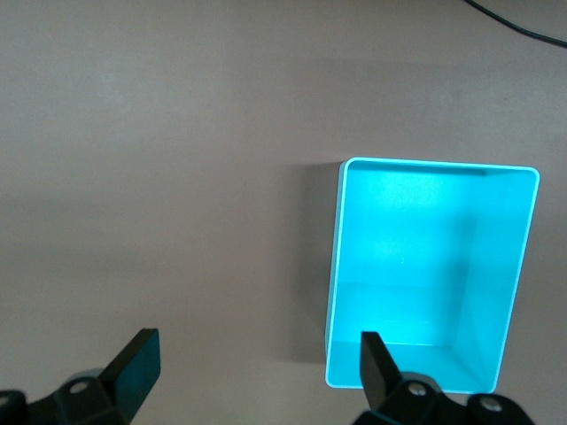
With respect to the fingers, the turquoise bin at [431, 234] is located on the right.
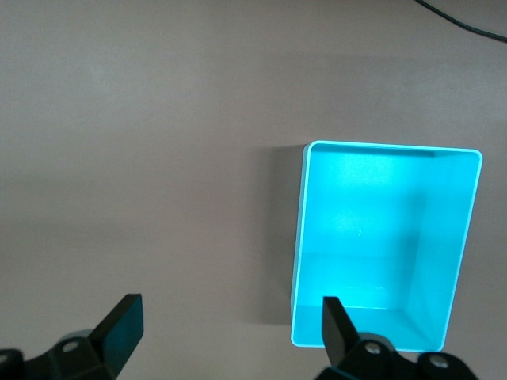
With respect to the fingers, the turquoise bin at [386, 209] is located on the right.
